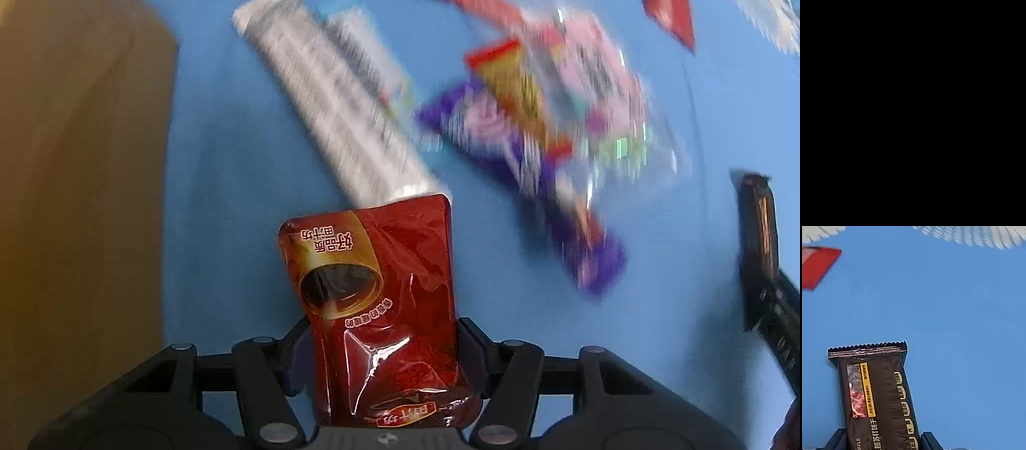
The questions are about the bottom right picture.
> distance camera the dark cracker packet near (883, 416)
139 millimeters
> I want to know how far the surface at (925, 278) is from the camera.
282 millimeters
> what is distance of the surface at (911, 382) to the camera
190 millimeters
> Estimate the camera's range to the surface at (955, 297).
263 millimeters
